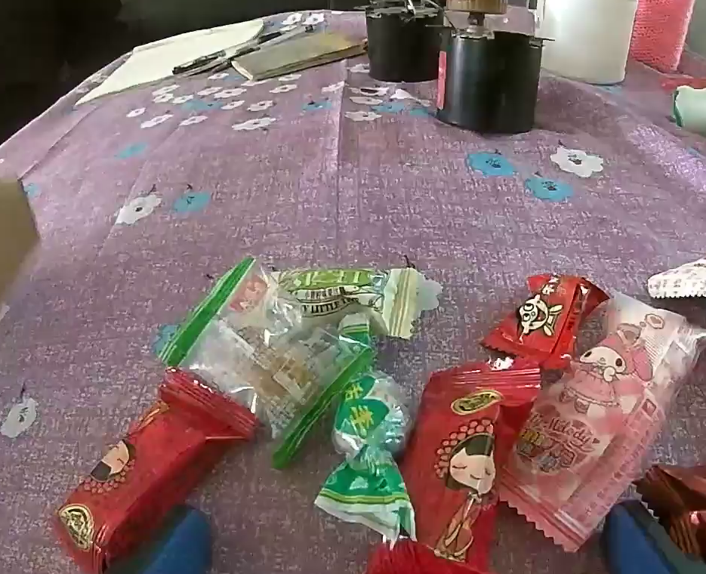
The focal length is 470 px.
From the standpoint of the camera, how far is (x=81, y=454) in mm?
126

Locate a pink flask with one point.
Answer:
[658, 4]

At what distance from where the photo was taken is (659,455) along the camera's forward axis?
105 millimetres

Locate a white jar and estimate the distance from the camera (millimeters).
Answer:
[587,27], 298 millimeters

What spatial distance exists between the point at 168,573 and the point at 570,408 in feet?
0.345

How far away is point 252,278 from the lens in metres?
0.133

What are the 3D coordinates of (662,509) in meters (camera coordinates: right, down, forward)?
(0.073, 0.050, 0.082)

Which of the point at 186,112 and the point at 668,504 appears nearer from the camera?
the point at 668,504

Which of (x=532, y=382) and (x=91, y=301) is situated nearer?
(x=532, y=382)

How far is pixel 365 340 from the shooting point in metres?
0.130

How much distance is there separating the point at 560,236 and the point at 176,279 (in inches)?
6.17

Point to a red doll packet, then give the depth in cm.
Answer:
(457, 481), 9.2 cm

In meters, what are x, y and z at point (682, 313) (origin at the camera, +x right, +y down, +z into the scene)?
(0.121, 0.005, 0.142)

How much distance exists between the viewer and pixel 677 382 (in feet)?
0.354

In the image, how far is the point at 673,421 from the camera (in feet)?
0.369

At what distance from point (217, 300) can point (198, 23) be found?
4.974 feet

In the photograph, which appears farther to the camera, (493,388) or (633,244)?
(633,244)

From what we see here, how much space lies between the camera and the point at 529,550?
9.4 cm

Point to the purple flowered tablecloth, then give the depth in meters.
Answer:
(504, 193), 0.201 meters

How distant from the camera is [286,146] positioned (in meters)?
0.249

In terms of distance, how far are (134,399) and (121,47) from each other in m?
1.647
